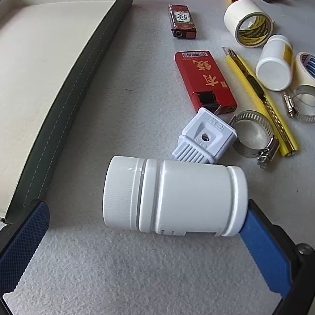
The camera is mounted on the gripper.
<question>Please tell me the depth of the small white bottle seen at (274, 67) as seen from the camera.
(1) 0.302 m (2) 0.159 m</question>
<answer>(2) 0.159 m</answer>
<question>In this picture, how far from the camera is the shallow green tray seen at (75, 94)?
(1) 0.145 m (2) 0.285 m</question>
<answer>(1) 0.145 m</answer>
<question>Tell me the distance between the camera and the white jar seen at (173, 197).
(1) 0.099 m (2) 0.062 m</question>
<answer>(1) 0.099 m</answer>
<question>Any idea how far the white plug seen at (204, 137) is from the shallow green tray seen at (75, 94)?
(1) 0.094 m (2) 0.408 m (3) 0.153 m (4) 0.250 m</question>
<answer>(1) 0.094 m</answer>
